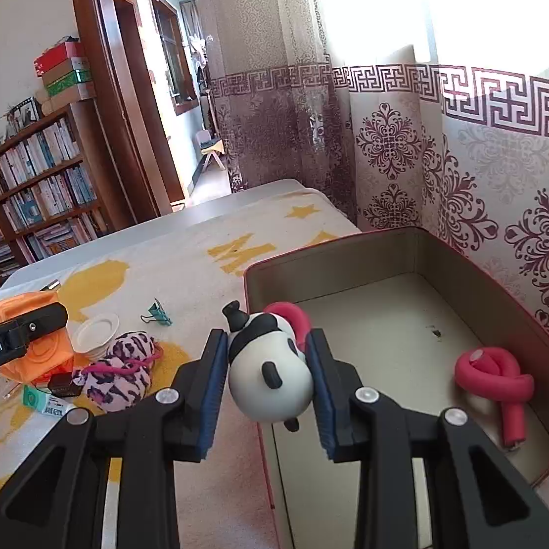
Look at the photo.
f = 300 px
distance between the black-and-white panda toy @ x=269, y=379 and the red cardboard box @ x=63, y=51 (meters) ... 1.604
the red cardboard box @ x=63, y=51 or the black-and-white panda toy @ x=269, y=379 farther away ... red cardboard box
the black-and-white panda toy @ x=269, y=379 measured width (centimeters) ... 2.6
